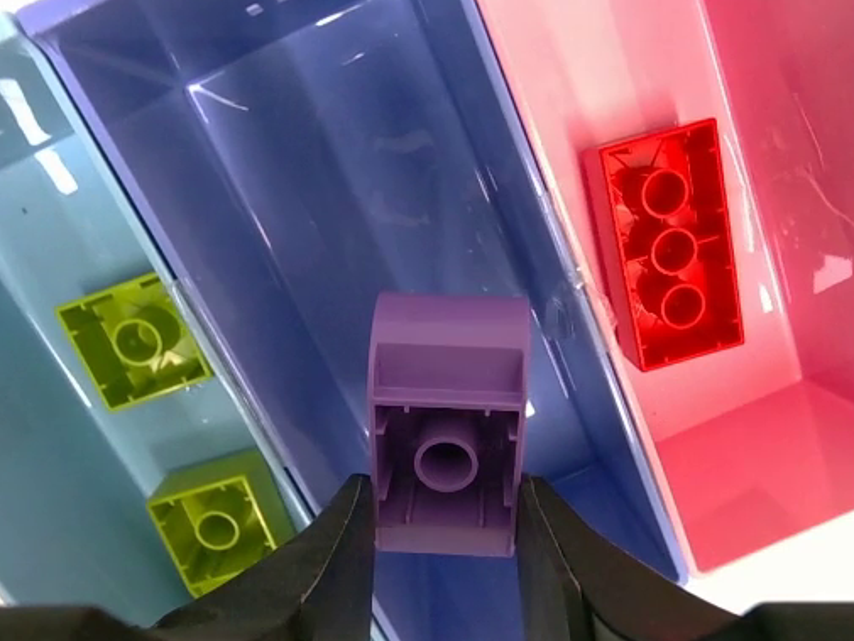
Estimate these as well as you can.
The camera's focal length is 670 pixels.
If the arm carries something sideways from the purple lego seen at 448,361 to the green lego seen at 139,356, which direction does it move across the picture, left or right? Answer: Left.
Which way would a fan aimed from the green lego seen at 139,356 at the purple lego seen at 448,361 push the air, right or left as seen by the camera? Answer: Right.
